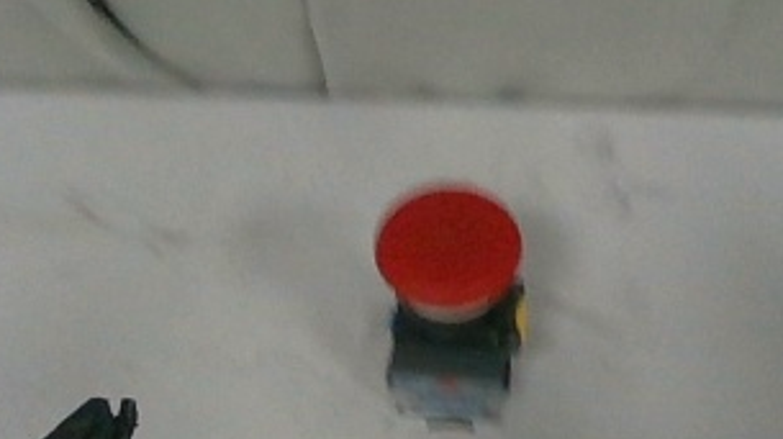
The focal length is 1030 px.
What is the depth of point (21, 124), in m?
0.40
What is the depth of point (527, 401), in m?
0.32
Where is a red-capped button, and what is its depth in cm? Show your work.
Position in the image: (447, 245)
Opposite edges: (396, 290), (503, 210)
Size in the image = sqrt((503 - 396)^2 + (290 - 210)^2) = 134 px
Physical size: about 3.6 cm
Distance from the camera = focal length * physical size / size in the image = 1030 * 3.6 / 134 = 27.7 cm
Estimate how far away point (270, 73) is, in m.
0.38
